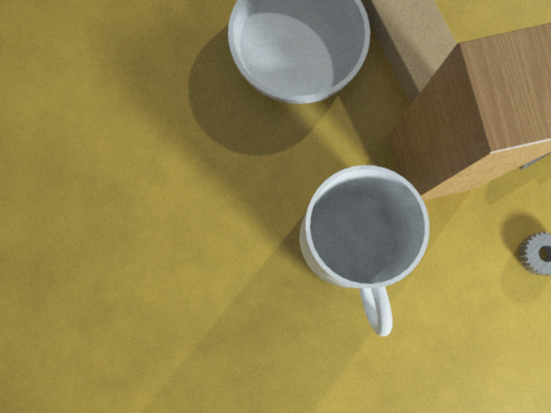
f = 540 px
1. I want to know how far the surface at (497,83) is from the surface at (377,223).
19.1 centimeters
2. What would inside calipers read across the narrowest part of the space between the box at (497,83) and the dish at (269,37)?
5.4 centimeters
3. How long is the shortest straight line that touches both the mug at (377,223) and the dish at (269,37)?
7.6 centimeters
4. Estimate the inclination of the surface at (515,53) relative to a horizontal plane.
0°
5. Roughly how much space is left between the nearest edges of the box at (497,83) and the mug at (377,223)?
1.6 centimeters
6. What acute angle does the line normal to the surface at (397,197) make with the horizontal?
0°
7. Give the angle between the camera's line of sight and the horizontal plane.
82°
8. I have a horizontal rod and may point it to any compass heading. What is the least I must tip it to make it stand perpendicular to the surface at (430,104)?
0°
